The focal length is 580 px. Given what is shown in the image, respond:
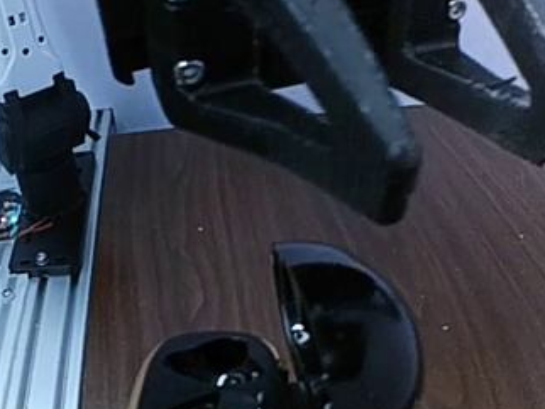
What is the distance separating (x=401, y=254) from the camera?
52.0cm

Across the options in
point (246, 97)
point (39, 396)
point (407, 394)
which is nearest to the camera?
point (407, 394)

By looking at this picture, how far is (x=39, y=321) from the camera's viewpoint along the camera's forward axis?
44.6 cm

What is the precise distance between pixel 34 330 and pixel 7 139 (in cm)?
16.9

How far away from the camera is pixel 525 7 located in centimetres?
8.9

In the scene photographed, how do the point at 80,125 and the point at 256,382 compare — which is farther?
the point at 80,125

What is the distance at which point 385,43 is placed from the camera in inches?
5.79

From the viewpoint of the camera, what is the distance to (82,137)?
511 mm

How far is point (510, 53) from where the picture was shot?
9.7 cm

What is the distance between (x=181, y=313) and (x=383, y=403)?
40.4cm

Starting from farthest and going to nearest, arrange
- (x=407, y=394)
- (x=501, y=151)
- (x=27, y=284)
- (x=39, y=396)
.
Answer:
(x=501, y=151), (x=27, y=284), (x=39, y=396), (x=407, y=394)

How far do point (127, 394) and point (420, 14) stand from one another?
0.352m

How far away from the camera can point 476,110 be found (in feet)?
0.380

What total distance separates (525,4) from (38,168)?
0.494 metres

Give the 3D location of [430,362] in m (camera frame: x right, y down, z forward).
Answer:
(0.124, 0.122, 0.423)

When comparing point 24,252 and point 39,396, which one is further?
point 24,252

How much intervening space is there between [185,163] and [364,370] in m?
0.580

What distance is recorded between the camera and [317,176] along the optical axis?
97mm

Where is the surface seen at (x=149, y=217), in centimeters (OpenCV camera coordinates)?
(-12.2, 1.3, 56.5)

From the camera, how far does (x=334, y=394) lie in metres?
0.076

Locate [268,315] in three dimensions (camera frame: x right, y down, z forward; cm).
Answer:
(-0.3, 9.0, 46.3)

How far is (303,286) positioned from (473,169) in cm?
58.9

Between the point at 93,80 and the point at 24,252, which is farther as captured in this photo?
the point at 93,80
